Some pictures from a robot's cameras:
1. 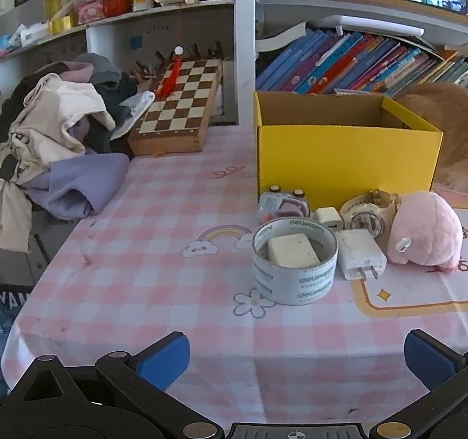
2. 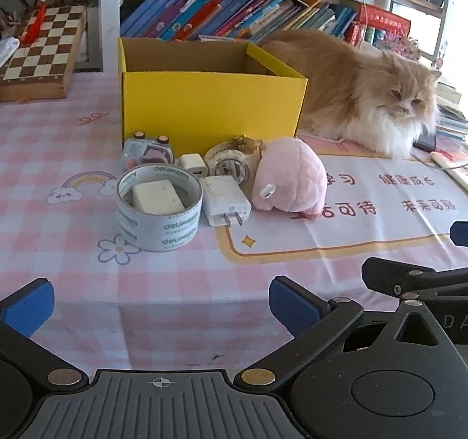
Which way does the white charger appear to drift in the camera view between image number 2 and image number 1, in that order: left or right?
right
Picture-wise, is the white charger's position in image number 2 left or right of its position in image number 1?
left
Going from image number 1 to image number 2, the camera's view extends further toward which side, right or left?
right
